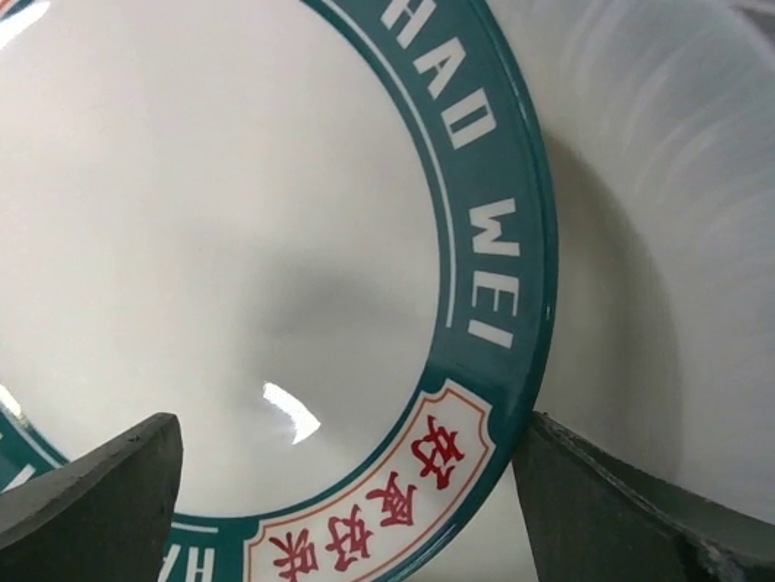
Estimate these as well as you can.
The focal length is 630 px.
Prompt: Given the gripper's current pointing direction, how far ahead of the fingertips is the white scalloped bowl seen at 728,369 in mm? No need to be exact.
Response: 6

Prompt: What distance along the pointing axis separates the jaws from the plate seen at 190,208 in mm? No need to be exact.
Response: 59

Prompt: Is the plate seen at 190,208 on the left or right of the gripper as seen in the photo?
Response: left

Prompt: Is the robot's tool lined up with the white scalloped bowl seen at 728,369, allowing 47 mm of error? Reply YES or NO.
Response: NO

